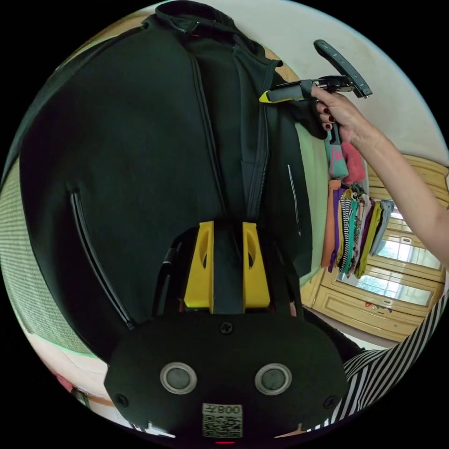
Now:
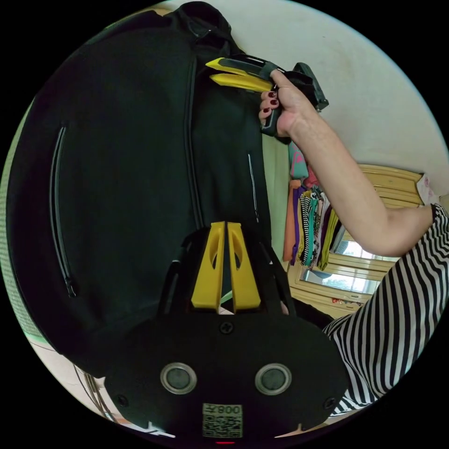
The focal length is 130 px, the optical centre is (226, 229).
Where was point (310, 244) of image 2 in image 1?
[350, 251]
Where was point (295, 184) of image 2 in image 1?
[335, 184]
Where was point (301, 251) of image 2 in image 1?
[340, 257]
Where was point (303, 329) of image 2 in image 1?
on the gripper
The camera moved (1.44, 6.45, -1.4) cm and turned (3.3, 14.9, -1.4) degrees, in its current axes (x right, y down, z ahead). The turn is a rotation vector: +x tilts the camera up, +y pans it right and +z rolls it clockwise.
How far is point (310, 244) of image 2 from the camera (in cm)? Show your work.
Same point in image 1: (350, 251)
Lens distortion: too large to triangulate
Depth ≈ 55.7 cm
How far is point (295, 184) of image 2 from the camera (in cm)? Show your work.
Same point in image 1: (335, 184)
Lens distortion: too large to triangulate
Depth ≈ 56.1 cm
